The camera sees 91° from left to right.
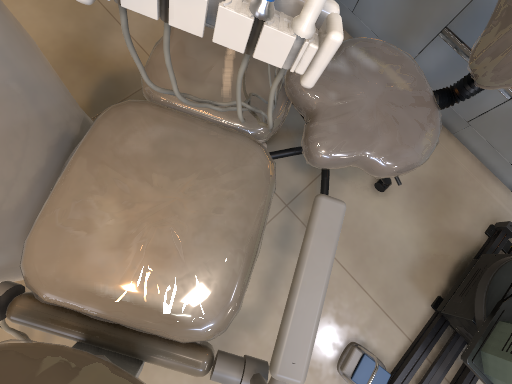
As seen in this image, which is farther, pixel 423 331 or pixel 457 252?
pixel 457 252

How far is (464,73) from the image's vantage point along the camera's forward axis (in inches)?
41.16

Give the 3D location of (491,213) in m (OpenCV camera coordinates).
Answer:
(1.108, 0.101, 1.175)

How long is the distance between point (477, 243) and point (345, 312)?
0.71 metres

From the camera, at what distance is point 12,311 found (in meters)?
0.53

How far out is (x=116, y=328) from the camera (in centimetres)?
55.2

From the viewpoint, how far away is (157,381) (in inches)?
33.24

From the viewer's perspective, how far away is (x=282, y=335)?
0.41 m

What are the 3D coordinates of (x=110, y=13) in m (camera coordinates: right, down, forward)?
(-0.674, -0.827, 1.157)

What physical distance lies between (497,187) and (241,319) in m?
1.35

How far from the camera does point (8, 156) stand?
0.52m

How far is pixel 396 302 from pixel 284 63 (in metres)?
1.09

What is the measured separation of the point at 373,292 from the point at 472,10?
1113mm

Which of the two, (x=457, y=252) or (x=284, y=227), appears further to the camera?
(x=457, y=252)

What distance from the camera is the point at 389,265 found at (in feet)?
3.44

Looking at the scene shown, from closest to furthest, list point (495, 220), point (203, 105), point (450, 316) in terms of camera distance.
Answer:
point (203, 105) → point (450, 316) → point (495, 220)

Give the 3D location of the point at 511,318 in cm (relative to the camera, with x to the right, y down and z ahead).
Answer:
(80.9, 40.1, 79.0)

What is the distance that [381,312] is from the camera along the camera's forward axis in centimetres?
99.8

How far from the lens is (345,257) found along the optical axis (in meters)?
1.03

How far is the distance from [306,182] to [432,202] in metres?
0.60

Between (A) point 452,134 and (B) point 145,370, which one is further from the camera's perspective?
(A) point 452,134

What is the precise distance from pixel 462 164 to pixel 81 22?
1.91 m

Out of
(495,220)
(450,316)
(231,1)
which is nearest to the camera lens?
(231,1)
